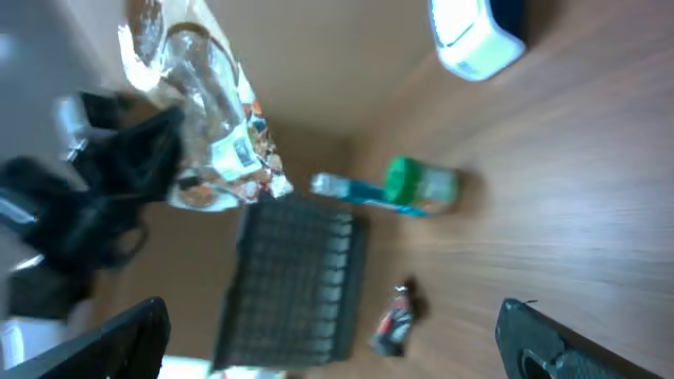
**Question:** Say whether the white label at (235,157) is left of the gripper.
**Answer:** yes

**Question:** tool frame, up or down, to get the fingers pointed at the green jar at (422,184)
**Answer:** down

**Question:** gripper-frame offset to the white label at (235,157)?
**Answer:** 87 mm left, 27 mm down, 210 mm forward

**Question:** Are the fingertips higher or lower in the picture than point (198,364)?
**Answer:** higher

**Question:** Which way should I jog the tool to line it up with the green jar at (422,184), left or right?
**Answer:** right

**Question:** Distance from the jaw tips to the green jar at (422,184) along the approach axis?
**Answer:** approximately 334 mm

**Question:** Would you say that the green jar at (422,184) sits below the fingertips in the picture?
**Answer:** no

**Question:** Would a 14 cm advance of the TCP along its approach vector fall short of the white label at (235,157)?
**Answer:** yes

